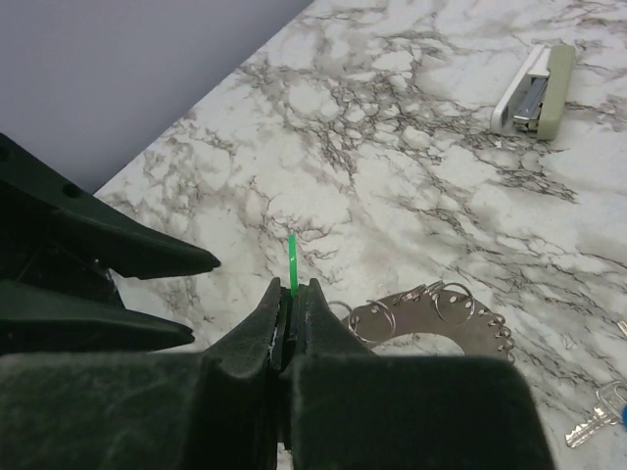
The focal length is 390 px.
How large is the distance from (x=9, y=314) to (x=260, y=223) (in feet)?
0.963

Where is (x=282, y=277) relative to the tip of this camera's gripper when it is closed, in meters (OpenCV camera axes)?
(-0.028, 0.020, 0.236)

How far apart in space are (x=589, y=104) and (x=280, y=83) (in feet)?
1.286

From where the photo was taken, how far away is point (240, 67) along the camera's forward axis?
64.8 cm

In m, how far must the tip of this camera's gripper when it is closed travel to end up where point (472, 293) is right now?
0.203

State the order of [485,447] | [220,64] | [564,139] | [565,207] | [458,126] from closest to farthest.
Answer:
[485,447] < [565,207] < [564,139] < [458,126] < [220,64]

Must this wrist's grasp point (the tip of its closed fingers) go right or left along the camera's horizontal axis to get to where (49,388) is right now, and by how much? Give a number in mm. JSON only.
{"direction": "left", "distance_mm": 16}

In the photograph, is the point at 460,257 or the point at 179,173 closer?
the point at 460,257

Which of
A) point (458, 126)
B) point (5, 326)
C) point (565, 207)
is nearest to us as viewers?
point (5, 326)

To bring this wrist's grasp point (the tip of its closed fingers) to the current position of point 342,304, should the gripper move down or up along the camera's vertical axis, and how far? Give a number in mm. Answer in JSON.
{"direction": "down", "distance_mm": 40}

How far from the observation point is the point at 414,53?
0.487 metres

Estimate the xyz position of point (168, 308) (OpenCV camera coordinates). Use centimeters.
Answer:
(-16.3, 7.9, 42.3)

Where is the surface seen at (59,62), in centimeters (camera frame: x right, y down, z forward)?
(-37.2, -25.4, 54.9)

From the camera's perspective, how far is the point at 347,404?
0.030 metres

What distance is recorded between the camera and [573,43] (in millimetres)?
395

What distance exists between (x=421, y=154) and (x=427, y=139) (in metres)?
0.020

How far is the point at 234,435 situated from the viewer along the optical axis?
0.171 ft

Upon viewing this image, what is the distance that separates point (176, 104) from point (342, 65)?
314 millimetres

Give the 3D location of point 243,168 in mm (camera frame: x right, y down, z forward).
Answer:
(-95, -90, 500)

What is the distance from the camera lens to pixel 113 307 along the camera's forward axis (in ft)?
0.554

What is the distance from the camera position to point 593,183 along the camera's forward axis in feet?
1.021

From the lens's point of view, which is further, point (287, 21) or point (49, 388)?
point (287, 21)

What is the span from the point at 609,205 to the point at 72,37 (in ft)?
2.235

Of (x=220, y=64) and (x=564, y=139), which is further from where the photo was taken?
(x=220, y=64)

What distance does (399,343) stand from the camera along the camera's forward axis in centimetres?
30.7

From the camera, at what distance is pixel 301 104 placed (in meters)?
0.523

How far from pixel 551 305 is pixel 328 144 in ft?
0.950
